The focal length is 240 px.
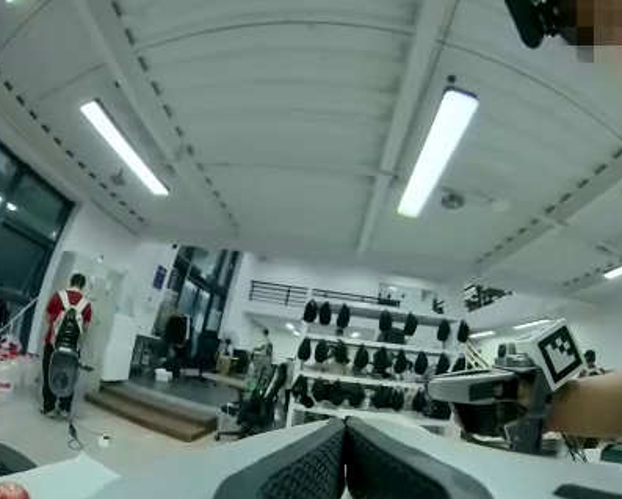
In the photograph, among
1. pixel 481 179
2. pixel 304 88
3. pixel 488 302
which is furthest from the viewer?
pixel 488 302

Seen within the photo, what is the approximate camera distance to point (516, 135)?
4.711ft

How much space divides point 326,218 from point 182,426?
3.115 m

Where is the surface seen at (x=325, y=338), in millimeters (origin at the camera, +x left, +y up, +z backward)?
(-148, -980, -2502)

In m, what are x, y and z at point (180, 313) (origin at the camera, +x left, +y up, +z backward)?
(2.790, -1.241, -4.659)

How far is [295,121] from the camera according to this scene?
192.4 centimetres

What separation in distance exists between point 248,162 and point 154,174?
3.045ft

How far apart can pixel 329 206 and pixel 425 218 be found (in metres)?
1.157

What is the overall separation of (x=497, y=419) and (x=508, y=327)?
698.9 centimetres

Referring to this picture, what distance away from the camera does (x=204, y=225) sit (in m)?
3.741

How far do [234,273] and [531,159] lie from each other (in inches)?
204.28

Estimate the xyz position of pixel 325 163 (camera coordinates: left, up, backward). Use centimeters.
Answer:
(-12.4, 82.0, -227.9)

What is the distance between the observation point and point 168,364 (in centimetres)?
412.6

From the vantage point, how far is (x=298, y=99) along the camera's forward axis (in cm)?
173.8

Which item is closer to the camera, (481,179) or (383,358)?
(481,179)

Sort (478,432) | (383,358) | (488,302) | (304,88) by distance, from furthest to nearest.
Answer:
(488,302) > (383,358) > (304,88) > (478,432)

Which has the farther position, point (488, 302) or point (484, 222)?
point (488, 302)

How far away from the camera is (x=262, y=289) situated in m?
5.168

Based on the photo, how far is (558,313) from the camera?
3466 mm

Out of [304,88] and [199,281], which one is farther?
[199,281]

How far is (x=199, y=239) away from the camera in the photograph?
3790 mm

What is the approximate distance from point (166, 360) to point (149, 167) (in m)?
3.999

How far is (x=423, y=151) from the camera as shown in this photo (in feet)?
4.917
